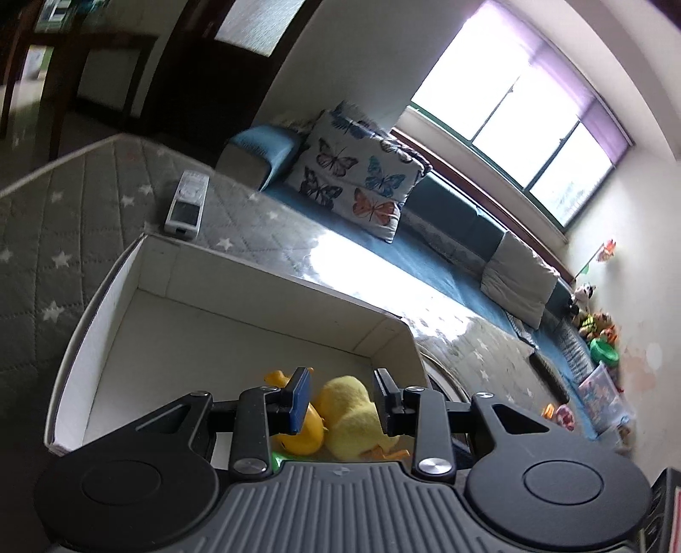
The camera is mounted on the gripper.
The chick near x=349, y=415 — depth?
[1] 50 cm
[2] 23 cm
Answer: [2] 23 cm
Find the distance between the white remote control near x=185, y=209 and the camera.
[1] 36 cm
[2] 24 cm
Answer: [1] 36 cm
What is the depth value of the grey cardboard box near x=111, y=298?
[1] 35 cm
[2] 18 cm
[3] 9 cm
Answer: [2] 18 cm
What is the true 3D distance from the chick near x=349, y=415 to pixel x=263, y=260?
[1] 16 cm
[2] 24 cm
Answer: [2] 24 cm
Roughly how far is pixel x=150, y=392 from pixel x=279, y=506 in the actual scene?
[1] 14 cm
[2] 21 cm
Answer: [2] 21 cm
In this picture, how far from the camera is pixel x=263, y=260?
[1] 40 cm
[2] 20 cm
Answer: [1] 40 cm
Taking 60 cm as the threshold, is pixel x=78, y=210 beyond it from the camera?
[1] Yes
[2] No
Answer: [2] No
